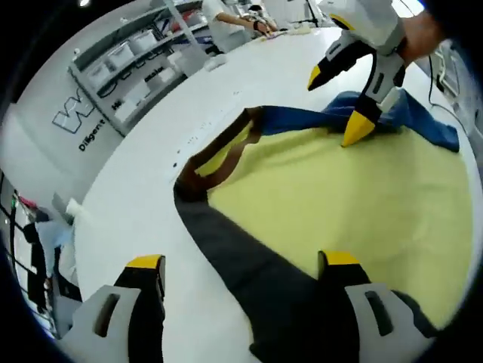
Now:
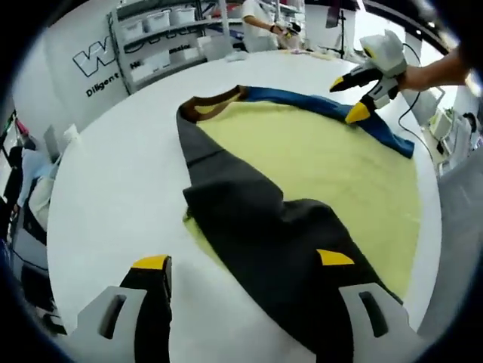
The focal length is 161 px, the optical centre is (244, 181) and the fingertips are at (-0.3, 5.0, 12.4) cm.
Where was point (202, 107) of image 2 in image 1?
[206, 165]
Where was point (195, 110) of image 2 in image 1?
[197, 176]
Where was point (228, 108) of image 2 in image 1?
[243, 157]
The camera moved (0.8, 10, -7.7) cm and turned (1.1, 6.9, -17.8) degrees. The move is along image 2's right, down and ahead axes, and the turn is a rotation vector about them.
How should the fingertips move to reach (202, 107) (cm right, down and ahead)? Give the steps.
In image 1: (206, 165)
Lens distortion: too large to triangulate
Depth by eye ≈ 26.1 cm
Right of the camera ≈ -7.6 cm
Down from the camera ≈ -13.2 cm
From the fingertips = (right, down, depth) - fingertips = (-7.6, -13.2, 26.1) - (-0.3, 5.0, 12.4) = (-7.3, -18.2, 13.7) cm
Between the fingers? no
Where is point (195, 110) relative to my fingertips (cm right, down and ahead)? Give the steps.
In image 1: (197, 176)
Lens distortion: too large to triangulate
Depth by eye ≈ 25.1 cm
Right of the camera ≈ -8.6 cm
Down from the camera ≈ -12.2 cm
From the fingertips = (right, down, depth) - fingertips = (-8.6, -12.2, 25.1) - (-0.3, 5.0, 12.4) = (-8.3, -17.2, 12.7) cm
Between the fingers? no
